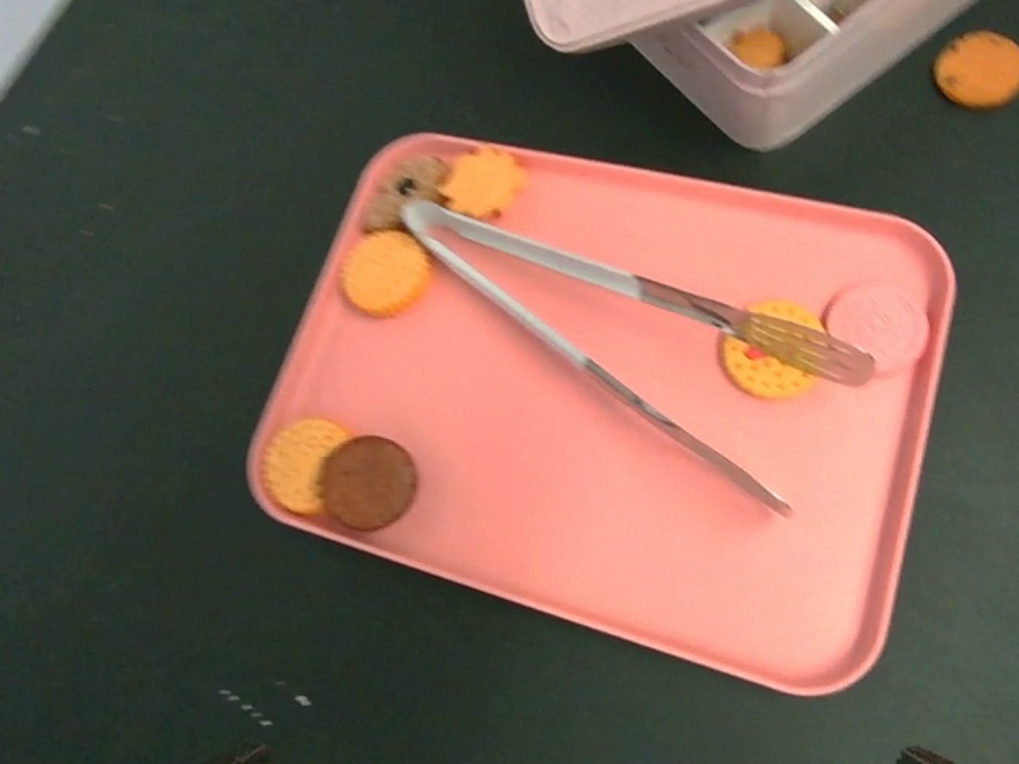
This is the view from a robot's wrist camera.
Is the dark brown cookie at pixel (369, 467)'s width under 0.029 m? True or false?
False.
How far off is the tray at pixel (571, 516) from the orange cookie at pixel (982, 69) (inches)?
Roughly 12 in.
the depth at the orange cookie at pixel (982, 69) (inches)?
Roughly 14 in.
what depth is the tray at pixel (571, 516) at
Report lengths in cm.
Roughly 33 cm.
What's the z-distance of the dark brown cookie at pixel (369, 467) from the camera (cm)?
Roughly 33 cm.
